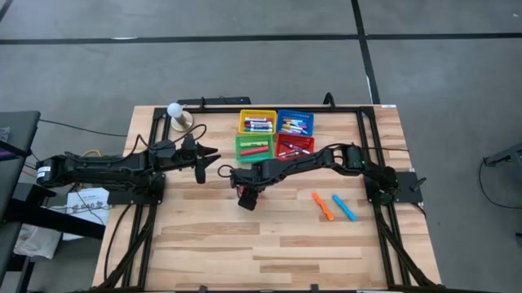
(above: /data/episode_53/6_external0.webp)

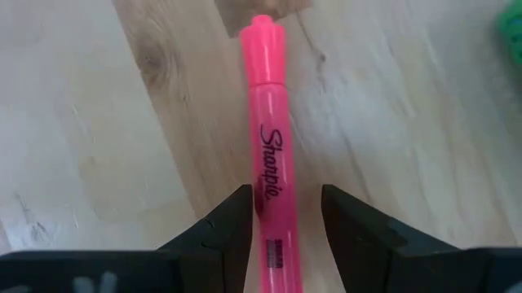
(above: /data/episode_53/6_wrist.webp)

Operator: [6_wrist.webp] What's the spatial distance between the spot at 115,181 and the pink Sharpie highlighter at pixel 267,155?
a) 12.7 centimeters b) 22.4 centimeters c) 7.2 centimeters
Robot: c
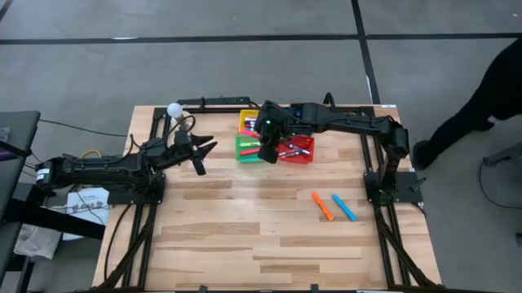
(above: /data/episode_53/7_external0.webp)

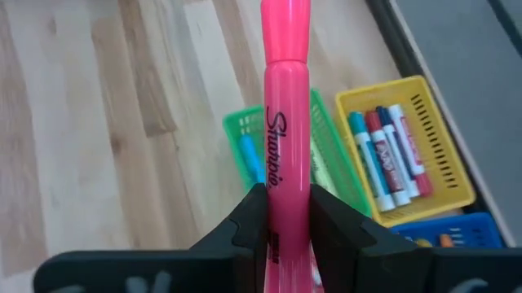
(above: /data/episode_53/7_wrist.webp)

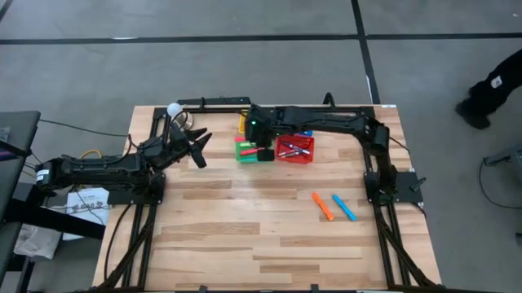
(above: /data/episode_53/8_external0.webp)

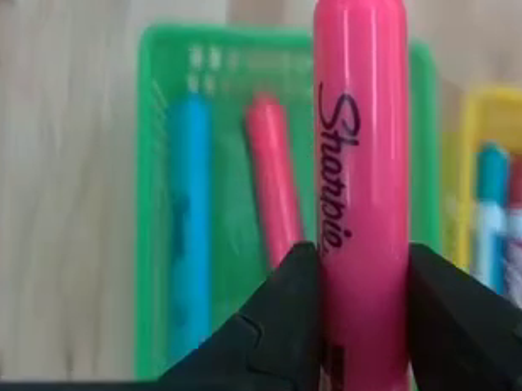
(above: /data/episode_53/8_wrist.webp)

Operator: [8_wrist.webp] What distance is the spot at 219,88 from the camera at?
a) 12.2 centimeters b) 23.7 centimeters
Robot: b
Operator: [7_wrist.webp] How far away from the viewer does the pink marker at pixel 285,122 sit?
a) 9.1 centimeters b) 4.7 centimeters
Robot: a
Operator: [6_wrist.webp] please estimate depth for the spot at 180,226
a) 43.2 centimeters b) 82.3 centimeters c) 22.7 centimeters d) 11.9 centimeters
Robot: d
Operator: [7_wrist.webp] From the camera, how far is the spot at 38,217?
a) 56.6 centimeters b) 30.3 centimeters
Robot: b
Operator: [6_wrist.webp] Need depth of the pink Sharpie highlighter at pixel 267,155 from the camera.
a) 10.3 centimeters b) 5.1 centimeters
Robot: a
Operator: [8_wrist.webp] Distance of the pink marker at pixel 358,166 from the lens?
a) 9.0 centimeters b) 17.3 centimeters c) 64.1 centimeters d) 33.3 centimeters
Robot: a
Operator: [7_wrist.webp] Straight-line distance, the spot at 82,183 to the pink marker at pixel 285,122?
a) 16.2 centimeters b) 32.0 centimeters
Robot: b
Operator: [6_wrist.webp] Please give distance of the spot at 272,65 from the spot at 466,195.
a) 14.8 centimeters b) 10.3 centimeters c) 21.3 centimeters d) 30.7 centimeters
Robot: b
